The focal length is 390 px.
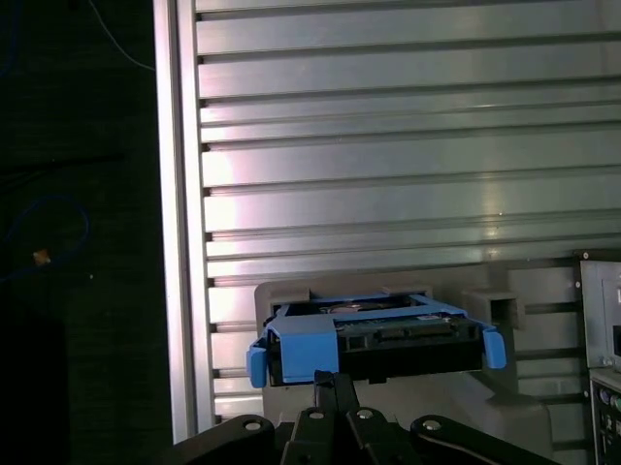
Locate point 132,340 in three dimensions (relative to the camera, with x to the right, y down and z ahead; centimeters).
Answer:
(-53.1, 30.8, 113.3)

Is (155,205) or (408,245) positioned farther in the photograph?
(155,205)

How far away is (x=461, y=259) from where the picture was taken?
1.098 ft

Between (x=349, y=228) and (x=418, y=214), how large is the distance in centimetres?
6.2

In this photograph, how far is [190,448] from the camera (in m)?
0.092

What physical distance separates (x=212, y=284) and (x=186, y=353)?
0.064m

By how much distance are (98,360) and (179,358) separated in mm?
988

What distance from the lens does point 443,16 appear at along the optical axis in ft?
1.117

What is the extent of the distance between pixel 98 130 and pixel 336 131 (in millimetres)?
1091

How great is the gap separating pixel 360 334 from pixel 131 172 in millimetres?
1154

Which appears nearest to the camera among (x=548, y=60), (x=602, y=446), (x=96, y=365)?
(x=602, y=446)

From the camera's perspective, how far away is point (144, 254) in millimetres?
1143

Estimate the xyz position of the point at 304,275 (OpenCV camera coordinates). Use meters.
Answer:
(-0.006, 0.034, 0.335)

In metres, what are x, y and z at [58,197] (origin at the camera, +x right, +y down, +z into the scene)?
(-0.767, -0.122, 1.154)

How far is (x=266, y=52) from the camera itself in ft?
1.120

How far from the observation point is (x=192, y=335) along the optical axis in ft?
1.103

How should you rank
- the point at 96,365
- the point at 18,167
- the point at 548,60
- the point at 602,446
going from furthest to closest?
the point at 96,365 → the point at 18,167 → the point at 548,60 → the point at 602,446

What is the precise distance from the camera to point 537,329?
1.090 ft

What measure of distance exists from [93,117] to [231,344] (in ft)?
3.693

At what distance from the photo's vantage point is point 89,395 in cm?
112.7

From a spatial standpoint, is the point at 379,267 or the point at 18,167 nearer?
the point at 379,267

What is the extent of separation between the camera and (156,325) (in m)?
1.134
